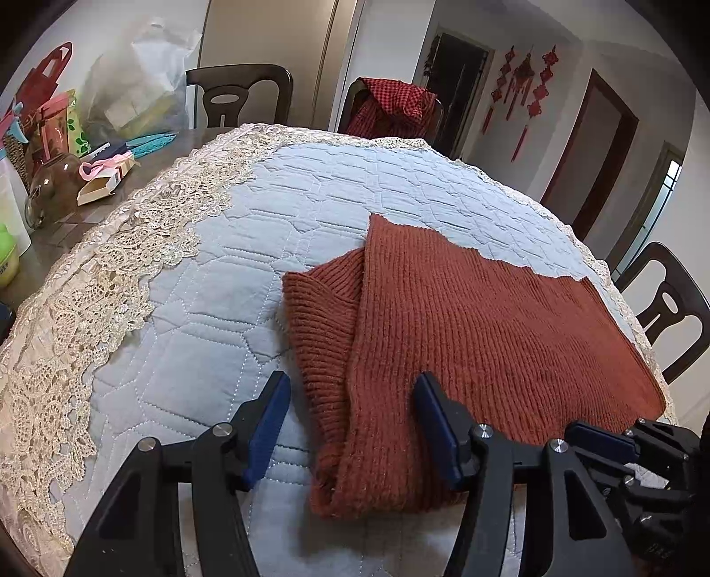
I want to know how far the quilted pale blue table cover located at column 231, row 284 is from the camera. [centimeters] -> 15.9
The red checked cloth located at column 391, row 107 is how far from the camera? [centimeters] -> 81.6
what depth is the rust-red knitted garment located at column 466, row 337 at
[centimeters] -> 14.3
Say whether the point at column 329, row 189 sits closer to the lens than the point at column 323, row 214 does. (yes/no) -> no
Need depth of the point at column 261, row 405 from the camera. [centimeters] -> 9.1
What's nearer the camera in this picture, the point at column 286, row 380 or the point at column 469, row 208? -> point at column 286, row 380
